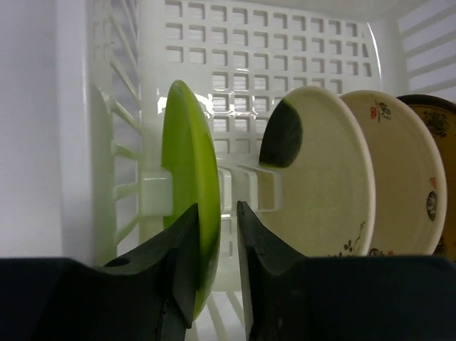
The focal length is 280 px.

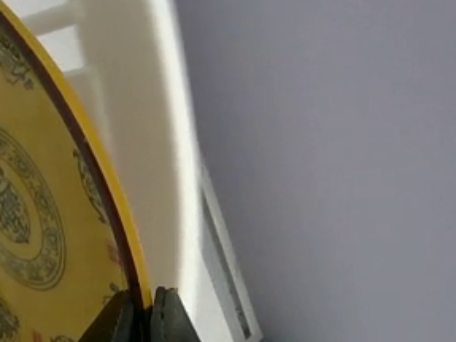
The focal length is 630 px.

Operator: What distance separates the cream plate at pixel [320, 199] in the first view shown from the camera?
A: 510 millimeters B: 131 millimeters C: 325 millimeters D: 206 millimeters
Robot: D
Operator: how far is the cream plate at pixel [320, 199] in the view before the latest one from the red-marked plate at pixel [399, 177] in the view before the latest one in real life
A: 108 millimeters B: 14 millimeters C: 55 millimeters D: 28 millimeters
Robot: C
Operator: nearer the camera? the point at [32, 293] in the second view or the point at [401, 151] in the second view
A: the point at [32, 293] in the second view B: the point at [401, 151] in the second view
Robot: A
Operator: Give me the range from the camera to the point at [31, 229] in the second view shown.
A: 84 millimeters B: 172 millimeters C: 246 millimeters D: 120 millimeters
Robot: B
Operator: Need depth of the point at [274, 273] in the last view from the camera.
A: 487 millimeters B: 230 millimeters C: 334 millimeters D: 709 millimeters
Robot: A
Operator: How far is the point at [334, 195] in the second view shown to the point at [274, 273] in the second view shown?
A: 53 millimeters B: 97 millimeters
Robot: B
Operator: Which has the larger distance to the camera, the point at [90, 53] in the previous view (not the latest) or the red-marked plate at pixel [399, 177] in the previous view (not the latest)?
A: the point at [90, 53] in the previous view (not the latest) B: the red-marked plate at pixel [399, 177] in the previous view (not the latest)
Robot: B
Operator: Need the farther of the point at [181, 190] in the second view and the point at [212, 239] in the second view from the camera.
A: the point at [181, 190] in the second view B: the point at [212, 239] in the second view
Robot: B
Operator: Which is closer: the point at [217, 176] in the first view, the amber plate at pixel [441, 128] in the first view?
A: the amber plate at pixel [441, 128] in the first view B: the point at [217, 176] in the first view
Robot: B
